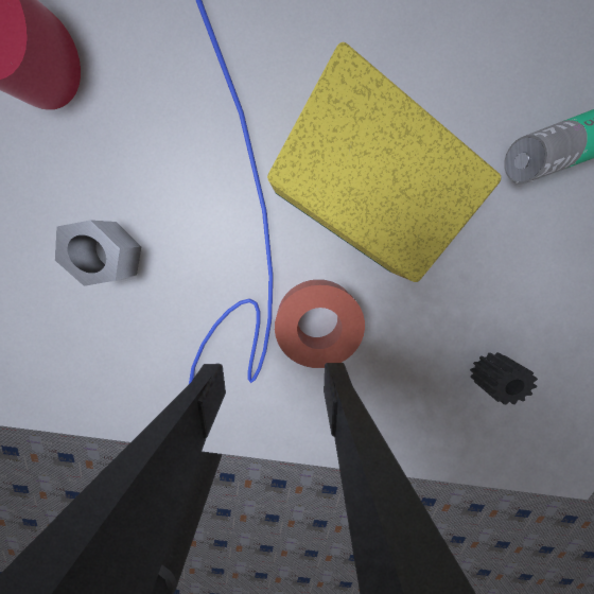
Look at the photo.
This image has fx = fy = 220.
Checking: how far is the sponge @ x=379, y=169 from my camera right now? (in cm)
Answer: about 11.0 centimeters
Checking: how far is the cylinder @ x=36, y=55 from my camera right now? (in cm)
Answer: about 11.0 centimeters
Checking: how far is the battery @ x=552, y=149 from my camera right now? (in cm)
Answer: about 11.7 centimeters
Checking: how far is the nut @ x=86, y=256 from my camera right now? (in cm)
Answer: about 15.1 centimeters
